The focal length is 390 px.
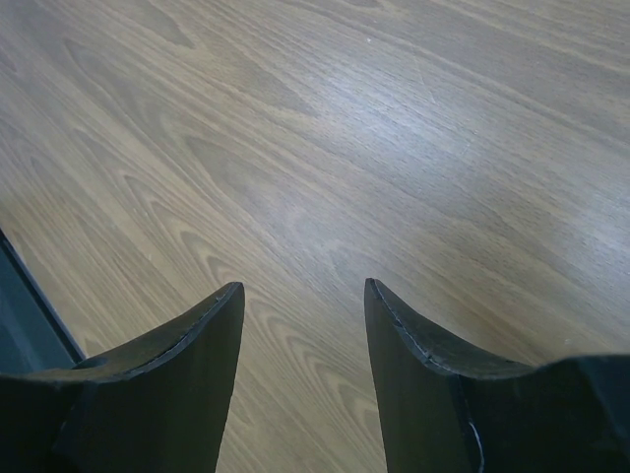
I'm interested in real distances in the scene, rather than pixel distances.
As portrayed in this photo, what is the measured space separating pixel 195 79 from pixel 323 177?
0.469 feet

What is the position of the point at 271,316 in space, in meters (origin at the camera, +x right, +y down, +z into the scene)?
(-0.032, 0.054, 0.272)

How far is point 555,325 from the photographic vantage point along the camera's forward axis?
0.616 ft

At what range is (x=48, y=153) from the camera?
1.368ft

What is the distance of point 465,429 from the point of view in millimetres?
55

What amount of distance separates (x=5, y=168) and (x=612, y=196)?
1.948 feet

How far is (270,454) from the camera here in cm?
27.5

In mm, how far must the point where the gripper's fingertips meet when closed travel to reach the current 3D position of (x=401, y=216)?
98

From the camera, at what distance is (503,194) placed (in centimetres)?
19.8

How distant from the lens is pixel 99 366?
0.07 meters

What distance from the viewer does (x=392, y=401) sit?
0.306 feet

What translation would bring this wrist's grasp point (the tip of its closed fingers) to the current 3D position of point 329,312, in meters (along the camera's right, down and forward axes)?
(0.013, 0.028, 0.100)

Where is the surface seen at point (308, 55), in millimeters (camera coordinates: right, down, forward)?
(-5, -120, 254)

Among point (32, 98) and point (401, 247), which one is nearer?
point (401, 247)

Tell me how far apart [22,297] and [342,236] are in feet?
1.39

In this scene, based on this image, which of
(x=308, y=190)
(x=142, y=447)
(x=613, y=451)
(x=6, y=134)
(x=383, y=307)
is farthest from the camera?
(x=6, y=134)

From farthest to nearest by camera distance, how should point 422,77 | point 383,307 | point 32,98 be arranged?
point 32,98, point 422,77, point 383,307

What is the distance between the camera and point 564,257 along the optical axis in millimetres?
185

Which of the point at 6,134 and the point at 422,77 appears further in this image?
the point at 6,134

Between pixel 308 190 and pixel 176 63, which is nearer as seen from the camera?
pixel 308 190

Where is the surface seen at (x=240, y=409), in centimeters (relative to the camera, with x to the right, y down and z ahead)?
(-5.7, 12.6, 28.8)

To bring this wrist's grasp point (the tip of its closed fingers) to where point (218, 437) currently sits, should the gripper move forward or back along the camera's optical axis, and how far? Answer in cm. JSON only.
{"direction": "back", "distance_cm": 4.2}

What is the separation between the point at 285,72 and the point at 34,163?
34.2 centimetres

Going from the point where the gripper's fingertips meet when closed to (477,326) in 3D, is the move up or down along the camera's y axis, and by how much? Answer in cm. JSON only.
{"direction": "down", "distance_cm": 2.7}

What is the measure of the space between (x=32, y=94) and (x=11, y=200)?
0.13 meters

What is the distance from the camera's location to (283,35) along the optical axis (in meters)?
0.26

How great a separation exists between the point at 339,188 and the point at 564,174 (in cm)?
12.1
